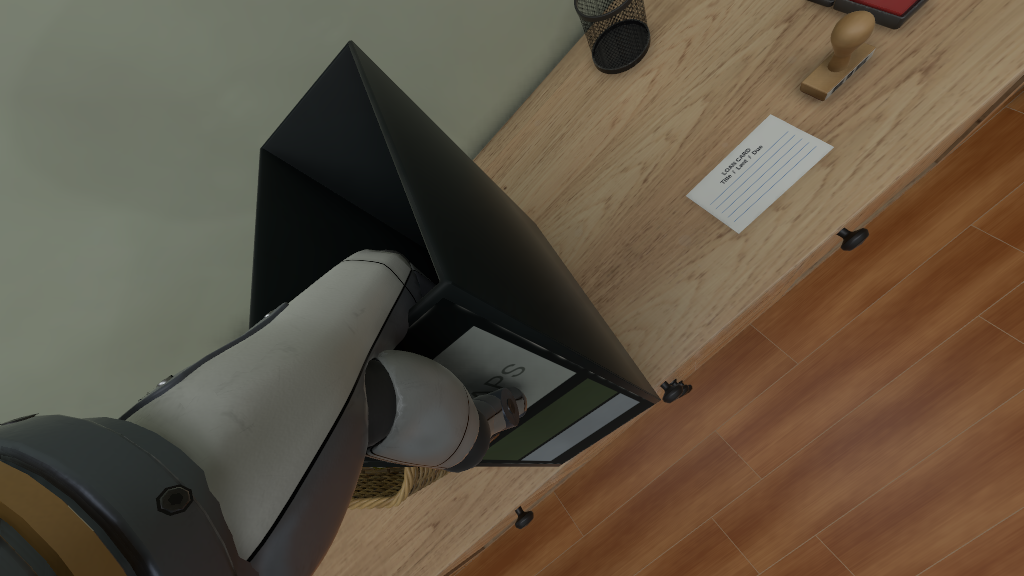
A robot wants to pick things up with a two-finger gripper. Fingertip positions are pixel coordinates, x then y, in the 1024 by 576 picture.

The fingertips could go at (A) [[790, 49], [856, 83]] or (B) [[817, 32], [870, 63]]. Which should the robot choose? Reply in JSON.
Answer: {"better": "B", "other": "slips"}

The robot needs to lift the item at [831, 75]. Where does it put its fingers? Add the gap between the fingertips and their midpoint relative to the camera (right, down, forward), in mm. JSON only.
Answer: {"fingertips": [[801, 58], [893, 28]], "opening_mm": 72, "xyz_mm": [334, -244, 373]}

